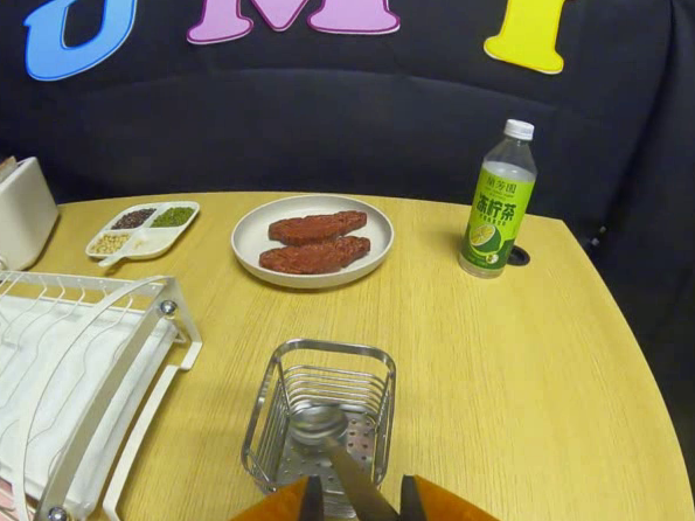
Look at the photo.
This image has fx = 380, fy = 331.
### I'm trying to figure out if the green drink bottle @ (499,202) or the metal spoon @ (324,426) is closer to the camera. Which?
the metal spoon

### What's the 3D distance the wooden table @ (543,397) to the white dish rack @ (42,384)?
47.8 cm

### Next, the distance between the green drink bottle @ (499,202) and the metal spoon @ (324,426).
30.5 cm

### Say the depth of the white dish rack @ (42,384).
26.9 cm

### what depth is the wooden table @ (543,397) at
28.4 cm

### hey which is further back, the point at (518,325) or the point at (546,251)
the point at (546,251)

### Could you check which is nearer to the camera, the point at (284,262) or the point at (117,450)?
the point at (117,450)

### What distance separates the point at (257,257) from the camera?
45.0 cm

